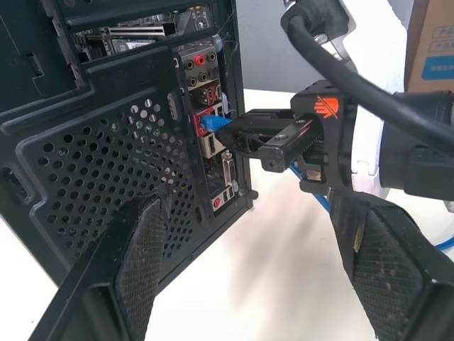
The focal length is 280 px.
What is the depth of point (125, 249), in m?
0.065
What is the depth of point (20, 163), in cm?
13.3
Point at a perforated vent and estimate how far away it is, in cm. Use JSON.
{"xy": [103, 161], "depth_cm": 16.5}
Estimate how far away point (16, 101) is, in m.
0.125
